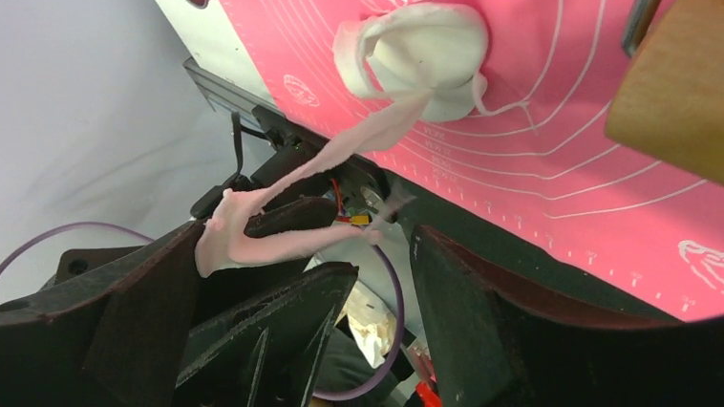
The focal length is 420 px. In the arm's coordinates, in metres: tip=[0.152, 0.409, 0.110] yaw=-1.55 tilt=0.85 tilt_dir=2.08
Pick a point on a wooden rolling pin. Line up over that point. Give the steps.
Wooden rolling pin: pixel (666, 115)
Spot straight below the gripper: (466, 74)
Gap right in the image ~ 0.048 m
Gap up in the image ~ 0.072 m (as if seen from straight overhead; perspective puts the point's pixel below the landing spot)
Image right, in the arm's axes = (cos(yaw), sin(yaw)) = (cos(-1.55), sin(-1.55)) = (0.021, -1.000)
Image up, in the arm's axes = (-sin(yaw), cos(yaw)) = (1.000, 0.021)
Move = gap right * image right + gap up * image up = 0.048 * (0.021, -1.000) + 0.072 * (1.000, 0.021) = (0.073, -0.046) m
Goal = tip + move = (0.152, 0.409) + (0.073, -0.046) = (0.225, 0.363) m
Distance to move = sqrt(0.073**2 + (-0.046)**2) = 0.086 m
Already lined up (within 0.02 m)? 0.086 >= 0.02, so no
